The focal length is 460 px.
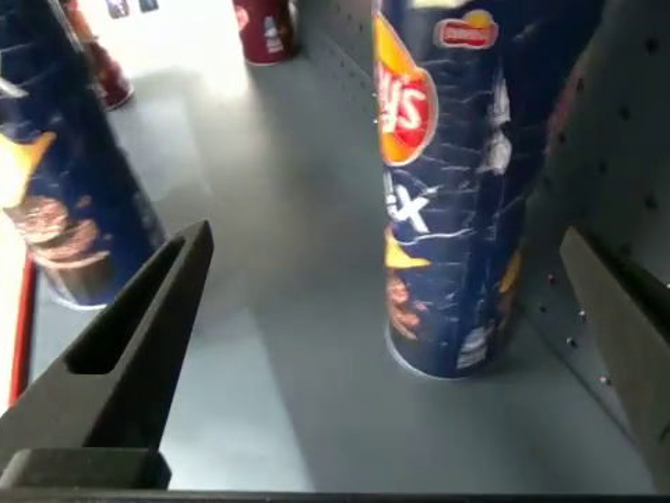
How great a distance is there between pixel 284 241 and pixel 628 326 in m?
0.267

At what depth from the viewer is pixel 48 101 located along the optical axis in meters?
0.176

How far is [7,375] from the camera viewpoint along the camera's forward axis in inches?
11.54

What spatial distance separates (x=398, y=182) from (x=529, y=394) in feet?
0.500

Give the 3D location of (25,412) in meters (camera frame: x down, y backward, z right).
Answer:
(0.024, -0.071, -0.047)

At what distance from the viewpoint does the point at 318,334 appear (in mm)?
281

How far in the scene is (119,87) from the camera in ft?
1.627

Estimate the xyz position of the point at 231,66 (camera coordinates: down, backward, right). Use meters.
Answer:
(-0.214, -0.533, -0.120)

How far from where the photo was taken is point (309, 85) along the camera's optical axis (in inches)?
18.88

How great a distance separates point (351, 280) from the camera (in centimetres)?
30.5

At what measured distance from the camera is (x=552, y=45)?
11.5 cm

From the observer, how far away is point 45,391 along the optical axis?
74 millimetres

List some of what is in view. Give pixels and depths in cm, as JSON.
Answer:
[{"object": "small red can", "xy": [265, 28], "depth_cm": 49.3}, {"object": "held can", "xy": [53, 168], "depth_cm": 19.1}]

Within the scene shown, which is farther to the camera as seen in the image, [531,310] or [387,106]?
[531,310]

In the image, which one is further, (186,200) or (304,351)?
(186,200)

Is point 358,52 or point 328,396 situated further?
point 358,52

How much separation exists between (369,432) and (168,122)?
1.219ft

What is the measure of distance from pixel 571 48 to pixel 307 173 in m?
0.280
